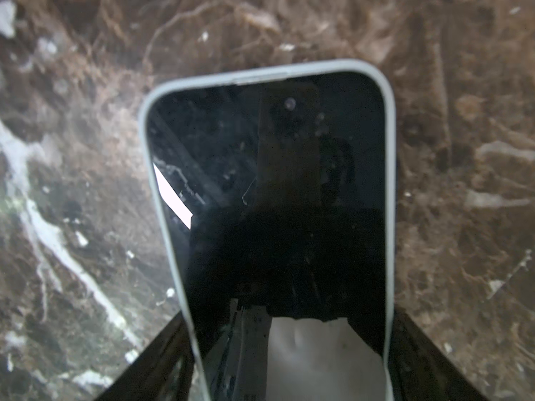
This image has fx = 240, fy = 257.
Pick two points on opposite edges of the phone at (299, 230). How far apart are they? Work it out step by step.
True size ~ 8.5 cm
Edge pixels: (162, 232), (394, 229)
Size in pixels = sqrt((394 - 162)**2 + (232 - 229)**2) = 232 px
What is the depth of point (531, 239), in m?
0.09
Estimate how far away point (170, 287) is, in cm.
9.6
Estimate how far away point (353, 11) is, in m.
0.07
